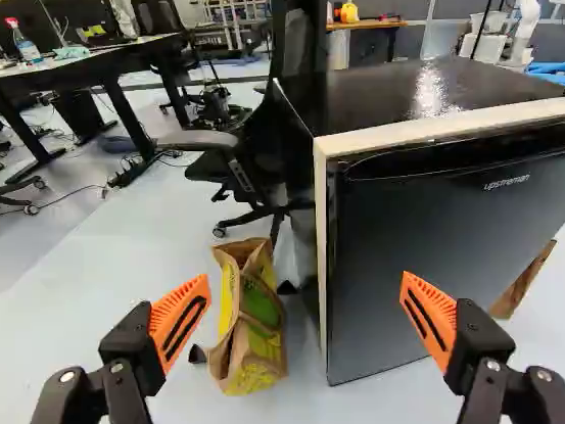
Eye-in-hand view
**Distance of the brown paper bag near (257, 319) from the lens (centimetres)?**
78.1 cm

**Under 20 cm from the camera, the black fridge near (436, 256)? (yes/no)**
no

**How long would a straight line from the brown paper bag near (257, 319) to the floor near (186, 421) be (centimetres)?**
37.9 cm

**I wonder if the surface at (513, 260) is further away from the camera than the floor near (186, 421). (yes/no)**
no

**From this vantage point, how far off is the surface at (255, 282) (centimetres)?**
85.2 cm

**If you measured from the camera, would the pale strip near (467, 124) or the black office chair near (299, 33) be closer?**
the pale strip

